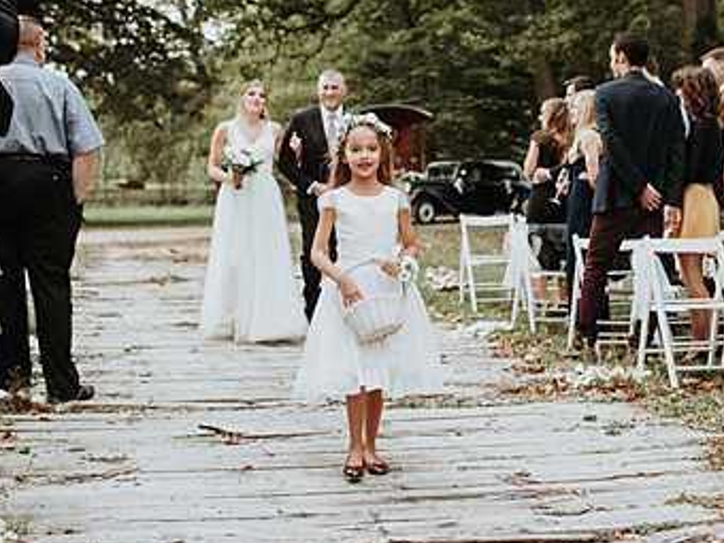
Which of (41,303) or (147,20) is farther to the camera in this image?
(147,20)

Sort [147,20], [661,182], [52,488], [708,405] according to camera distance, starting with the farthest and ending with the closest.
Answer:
[147,20] > [661,182] > [708,405] > [52,488]

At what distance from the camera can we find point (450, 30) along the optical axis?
32.6m

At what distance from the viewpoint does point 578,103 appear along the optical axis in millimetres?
10131

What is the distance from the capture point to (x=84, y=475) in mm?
6285

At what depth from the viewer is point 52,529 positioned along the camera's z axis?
17.7 feet

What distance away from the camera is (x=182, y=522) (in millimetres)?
5476

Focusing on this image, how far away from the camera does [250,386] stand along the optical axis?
872cm

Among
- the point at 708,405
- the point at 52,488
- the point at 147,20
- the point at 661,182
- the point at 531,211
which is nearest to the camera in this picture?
the point at 52,488

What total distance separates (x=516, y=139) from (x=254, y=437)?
31589mm

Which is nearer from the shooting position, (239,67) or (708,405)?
(708,405)

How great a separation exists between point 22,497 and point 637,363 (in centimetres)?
427

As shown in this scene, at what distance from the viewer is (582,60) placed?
1109 inches

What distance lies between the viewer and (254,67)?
120ft

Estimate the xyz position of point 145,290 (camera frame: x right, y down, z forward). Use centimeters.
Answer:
(-221, 20, 1563)

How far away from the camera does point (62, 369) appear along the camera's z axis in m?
8.07

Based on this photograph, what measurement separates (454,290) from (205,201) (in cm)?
4141

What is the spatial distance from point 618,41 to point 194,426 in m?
3.68

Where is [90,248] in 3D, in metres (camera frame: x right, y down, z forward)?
(-4.47, -0.39, 25.15)

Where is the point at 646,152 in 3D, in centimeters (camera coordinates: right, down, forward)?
(176, -74, 925)

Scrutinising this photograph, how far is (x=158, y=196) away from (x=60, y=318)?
48154mm

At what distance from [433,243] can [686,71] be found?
46.8ft

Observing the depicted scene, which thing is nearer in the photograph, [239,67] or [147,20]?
[147,20]
